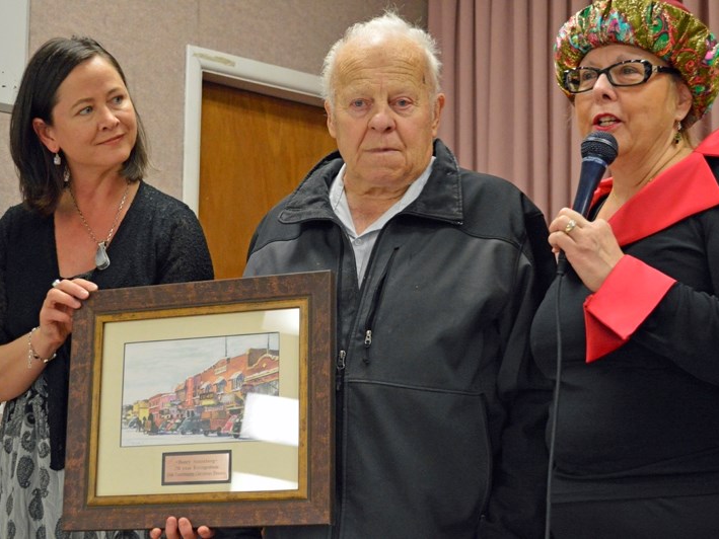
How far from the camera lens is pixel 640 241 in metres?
1.74

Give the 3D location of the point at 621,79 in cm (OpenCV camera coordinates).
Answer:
(47, -34, 182)

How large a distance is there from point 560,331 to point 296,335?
0.46m

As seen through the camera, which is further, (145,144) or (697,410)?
(145,144)

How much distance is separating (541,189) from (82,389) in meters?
2.84

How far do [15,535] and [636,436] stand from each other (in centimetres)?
130

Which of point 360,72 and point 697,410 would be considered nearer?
point 697,410

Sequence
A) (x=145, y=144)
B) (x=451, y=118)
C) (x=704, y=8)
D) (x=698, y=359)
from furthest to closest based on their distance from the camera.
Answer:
(x=451, y=118) → (x=704, y=8) → (x=145, y=144) → (x=698, y=359)

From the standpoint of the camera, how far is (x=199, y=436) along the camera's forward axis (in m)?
1.85

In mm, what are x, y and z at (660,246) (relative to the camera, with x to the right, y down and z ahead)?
(506, -38, 1697)

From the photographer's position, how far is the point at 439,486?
179 centimetres

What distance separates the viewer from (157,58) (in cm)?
414

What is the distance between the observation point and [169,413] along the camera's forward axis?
1882 mm

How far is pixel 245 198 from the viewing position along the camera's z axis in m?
4.52

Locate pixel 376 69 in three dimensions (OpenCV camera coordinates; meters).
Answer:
(0.03, -0.40, 2.00)

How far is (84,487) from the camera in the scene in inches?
75.0

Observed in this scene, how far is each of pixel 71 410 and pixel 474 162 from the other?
3106 millimetres

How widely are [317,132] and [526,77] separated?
1.03 meters

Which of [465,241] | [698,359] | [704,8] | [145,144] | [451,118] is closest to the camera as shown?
[698,359]

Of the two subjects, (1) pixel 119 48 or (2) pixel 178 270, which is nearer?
(2) pixel 178 270

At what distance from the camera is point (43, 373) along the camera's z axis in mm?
2192

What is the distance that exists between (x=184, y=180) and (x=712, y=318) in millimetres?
2955

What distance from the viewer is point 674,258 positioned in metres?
1.68
